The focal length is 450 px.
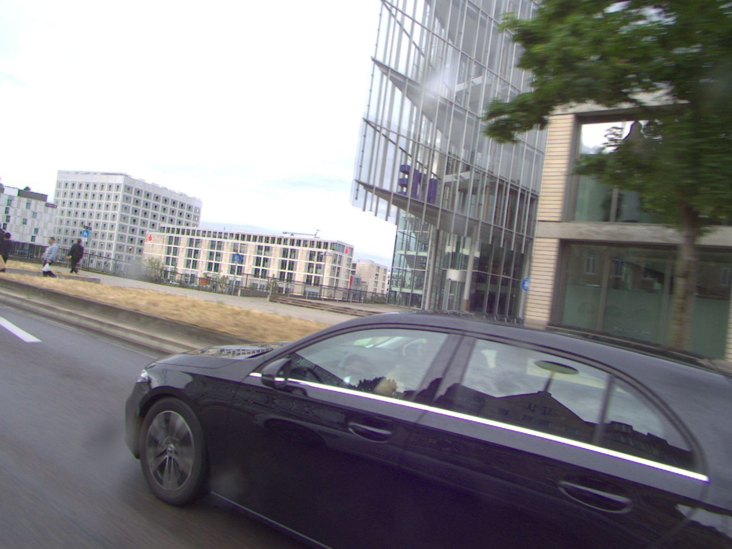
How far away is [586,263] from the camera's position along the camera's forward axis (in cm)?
1439

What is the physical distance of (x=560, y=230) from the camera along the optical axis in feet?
43.8

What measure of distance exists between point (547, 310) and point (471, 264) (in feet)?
71.1

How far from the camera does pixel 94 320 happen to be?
847 cm

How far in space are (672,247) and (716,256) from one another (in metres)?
1.87

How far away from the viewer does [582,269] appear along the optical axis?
14.3 m

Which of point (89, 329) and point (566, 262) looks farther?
point (566, 262)

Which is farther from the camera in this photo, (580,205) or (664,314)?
(580,205)

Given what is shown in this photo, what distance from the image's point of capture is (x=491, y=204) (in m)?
36.0

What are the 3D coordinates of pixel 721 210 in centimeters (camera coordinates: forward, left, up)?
(695, -554, 95)

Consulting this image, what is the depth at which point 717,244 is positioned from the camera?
11.3 m

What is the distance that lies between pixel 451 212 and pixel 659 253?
19.9 metres

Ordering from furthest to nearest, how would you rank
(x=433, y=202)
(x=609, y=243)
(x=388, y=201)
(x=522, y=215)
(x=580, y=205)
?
(x=522, y=215) > (x=433, y=202) > (x=388, y=201) > (x=580, y=205) > (x=609, y=243)

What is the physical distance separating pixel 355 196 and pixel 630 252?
16.8 m

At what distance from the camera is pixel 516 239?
38.8m

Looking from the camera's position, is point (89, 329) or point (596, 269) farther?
point (596, 269)

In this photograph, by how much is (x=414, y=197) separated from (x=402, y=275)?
14495 mm

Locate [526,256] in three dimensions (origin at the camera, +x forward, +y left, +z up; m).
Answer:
(39.43, -14.15, 1.51)

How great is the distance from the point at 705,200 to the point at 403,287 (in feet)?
128

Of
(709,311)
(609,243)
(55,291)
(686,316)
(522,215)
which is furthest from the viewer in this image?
(522,215)

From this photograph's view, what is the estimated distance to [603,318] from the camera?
42.0 ft

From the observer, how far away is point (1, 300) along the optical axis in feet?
34.4

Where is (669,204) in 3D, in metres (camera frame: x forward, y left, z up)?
(8.26, -5.60, 1.23)
